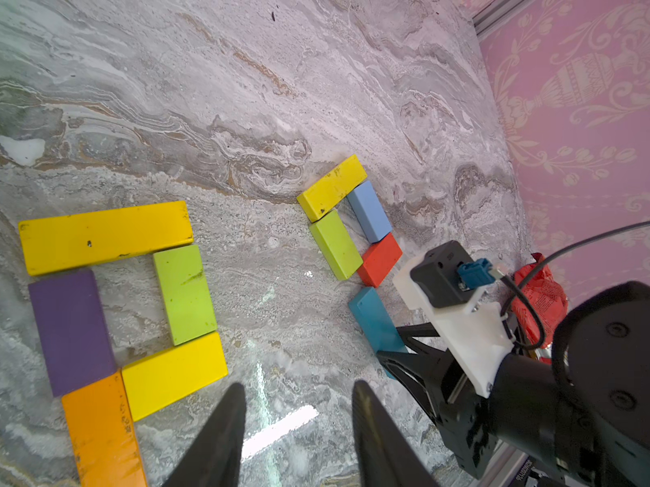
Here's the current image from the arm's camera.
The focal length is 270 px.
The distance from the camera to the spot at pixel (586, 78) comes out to fifty-five centimetres.
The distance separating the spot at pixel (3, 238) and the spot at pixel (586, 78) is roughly eighty-three centimetres.
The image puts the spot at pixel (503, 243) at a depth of fifty-one centimetres.
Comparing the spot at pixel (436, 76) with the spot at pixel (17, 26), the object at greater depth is the spot at pixel (436, 76).
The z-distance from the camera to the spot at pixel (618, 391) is twelve centimetres.
